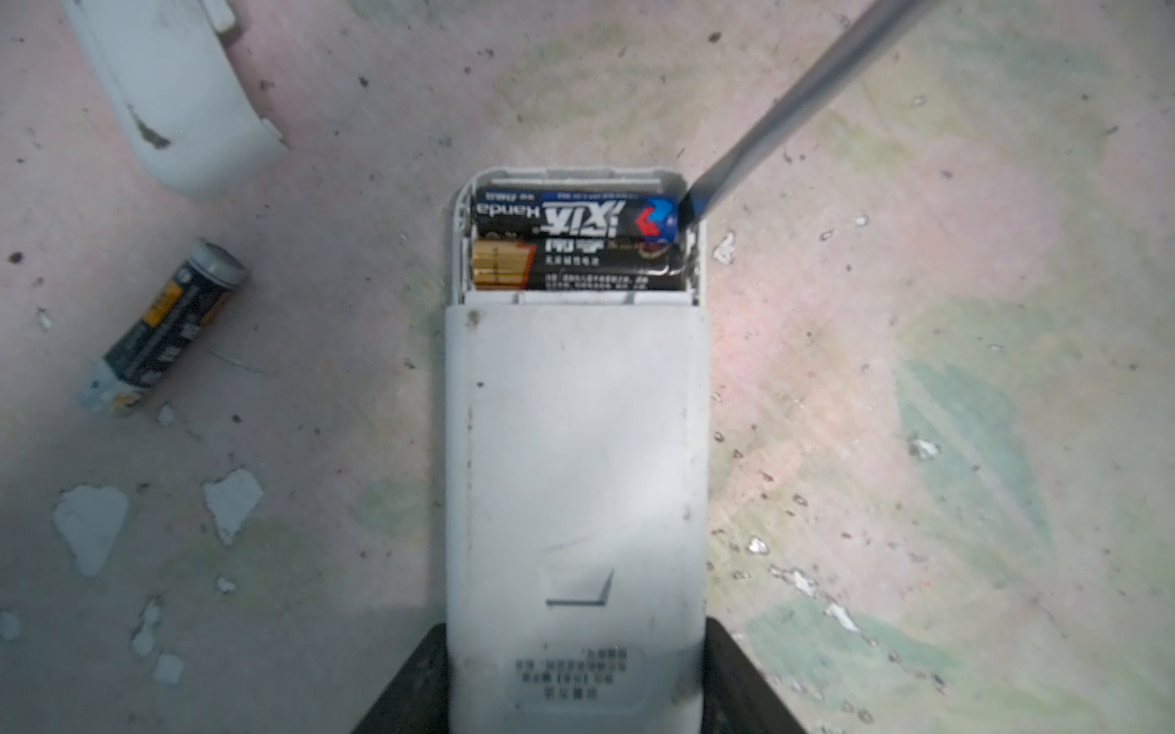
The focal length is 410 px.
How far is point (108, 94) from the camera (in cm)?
8.7
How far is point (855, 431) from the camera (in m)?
0.094
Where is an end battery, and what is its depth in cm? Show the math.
Location: (141, 358)
Edge pixels: (94, 412), (230, 254)
Size in pixels = √((230 - 94)² + (412 - 254)²) = 208 px
True size ≈ 4.4 cm
Depth = focal length · true size / size in pixels = 410 · 4.4 / 208 = 8.7 cm
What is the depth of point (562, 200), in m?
0.084
